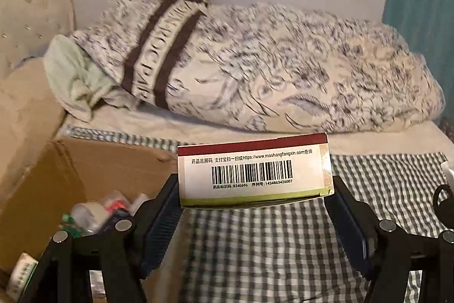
Query: Determine the physical width of the medicine carton.
Result: Approximately 3 cm.
Query: Depth to the cardboard box, please.
Result: Roughly 31 cm from the viewpoint.
Query: Along the viewing direction, how far away is the medicine carton?
Result: About 10 cm.
Query: Next, the distance between the cardboard box at (72,181) and the medicine carton at (254,169).
Result: Looks like 38 cm.
